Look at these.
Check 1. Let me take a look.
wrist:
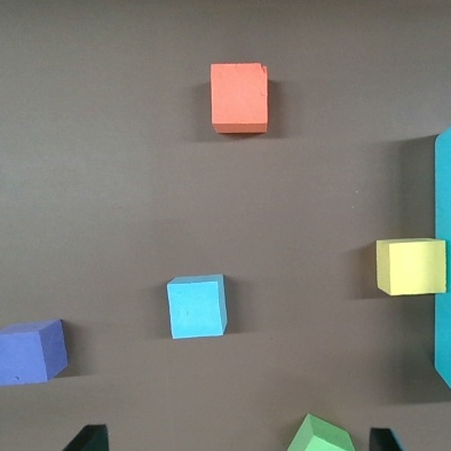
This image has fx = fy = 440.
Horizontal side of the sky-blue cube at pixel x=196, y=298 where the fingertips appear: right
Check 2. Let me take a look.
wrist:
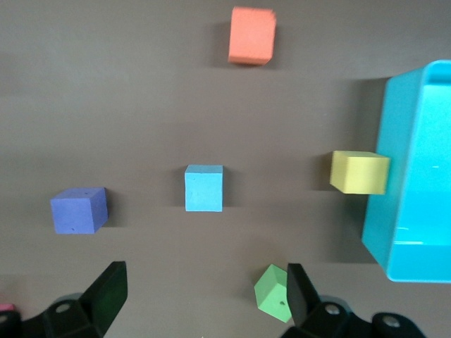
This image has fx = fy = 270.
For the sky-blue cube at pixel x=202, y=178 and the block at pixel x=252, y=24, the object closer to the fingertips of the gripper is the sky-blue cube.
